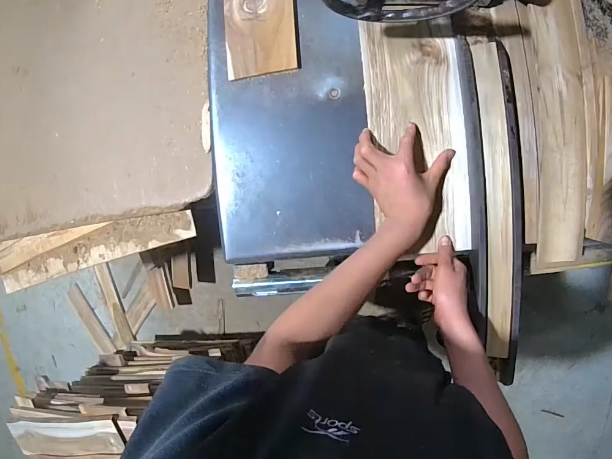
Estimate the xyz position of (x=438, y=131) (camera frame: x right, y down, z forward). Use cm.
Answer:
(20.0, -15.5, 54.3)

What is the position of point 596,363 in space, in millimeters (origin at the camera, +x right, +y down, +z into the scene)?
(1405, 635, 1344)

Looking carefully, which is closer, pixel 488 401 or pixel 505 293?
pixel 488 401

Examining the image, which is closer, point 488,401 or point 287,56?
point 488,401

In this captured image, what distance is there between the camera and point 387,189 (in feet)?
1.73

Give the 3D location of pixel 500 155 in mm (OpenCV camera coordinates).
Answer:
(283, -115, 496)

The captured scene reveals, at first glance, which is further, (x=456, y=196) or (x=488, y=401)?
(x=456, y=196)

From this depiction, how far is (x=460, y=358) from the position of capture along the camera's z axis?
46.0cm

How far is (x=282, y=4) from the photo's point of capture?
0.54 metres

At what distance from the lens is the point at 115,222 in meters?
0.67

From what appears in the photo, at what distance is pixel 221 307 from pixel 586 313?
1.64 m

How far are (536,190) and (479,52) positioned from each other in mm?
237

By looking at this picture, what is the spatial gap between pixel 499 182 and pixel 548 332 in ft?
4.04

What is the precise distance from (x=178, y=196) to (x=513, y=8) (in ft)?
2.17

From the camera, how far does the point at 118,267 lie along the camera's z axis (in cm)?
162.6

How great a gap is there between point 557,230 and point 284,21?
1.821 ft

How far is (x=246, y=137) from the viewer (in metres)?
0.59

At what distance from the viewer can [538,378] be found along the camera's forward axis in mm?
1361

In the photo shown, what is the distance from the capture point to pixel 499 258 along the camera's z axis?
51.8 centimetres

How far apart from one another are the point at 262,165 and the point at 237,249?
14.4 cm

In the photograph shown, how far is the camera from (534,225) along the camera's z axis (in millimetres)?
524
